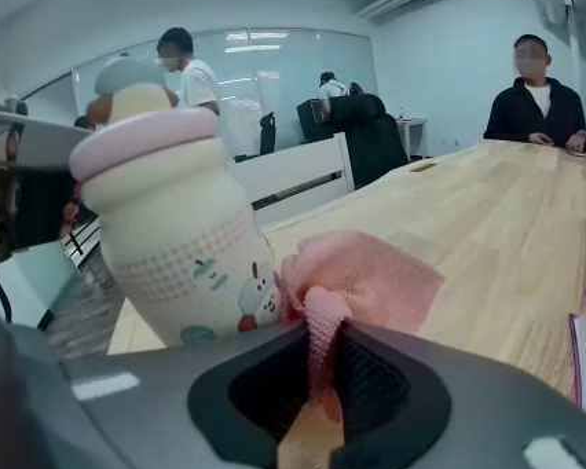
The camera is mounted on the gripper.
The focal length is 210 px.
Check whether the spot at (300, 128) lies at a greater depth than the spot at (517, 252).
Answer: yes
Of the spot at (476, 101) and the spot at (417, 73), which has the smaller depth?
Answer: the spot at (476, 101)
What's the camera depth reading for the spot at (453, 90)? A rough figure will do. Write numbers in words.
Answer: one hundred ninety-seven centimetres
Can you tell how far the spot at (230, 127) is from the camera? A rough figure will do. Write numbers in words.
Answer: two hundred forty-three centimetres
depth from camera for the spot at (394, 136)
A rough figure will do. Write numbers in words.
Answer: ninety-nine centimetres
